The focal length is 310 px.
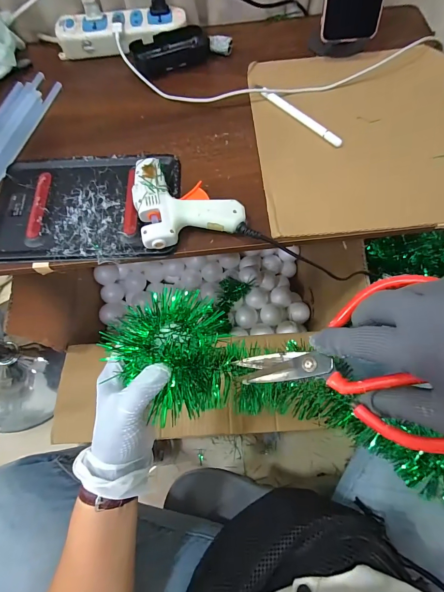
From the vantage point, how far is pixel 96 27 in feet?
1.450

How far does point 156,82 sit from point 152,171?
0.632ft

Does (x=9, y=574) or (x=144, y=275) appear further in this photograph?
(x=144, y=275)

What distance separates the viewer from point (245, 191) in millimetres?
364

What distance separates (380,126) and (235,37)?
0.264 metres

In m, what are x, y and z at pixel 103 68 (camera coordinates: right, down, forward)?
(-0.174, -0.334, 0.450)

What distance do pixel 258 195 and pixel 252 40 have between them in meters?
0.283

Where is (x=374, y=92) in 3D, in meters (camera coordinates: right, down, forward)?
(0.200, -0.268, 0.403)

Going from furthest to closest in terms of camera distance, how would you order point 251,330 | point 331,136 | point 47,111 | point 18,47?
point 251,330
point 18,47
point 47,111
point 331,136

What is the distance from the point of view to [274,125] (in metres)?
0.388

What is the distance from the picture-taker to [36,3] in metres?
0.444

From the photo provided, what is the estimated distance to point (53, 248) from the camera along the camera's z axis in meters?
0.342

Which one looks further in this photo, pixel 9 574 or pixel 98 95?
pixel 98 95

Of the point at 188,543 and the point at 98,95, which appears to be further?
the point at 98,95

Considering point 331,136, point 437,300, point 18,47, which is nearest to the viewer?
point 437,300

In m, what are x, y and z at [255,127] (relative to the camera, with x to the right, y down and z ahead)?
(0.043, -0.220, 0.400)

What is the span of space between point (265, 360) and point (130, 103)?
0.402 m

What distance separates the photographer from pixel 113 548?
26.7cm

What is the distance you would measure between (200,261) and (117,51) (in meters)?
0.473

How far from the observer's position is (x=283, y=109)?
1.301 ft

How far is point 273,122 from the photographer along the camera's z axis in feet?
1.283

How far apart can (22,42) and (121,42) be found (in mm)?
174

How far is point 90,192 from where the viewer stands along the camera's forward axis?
14.53 inches
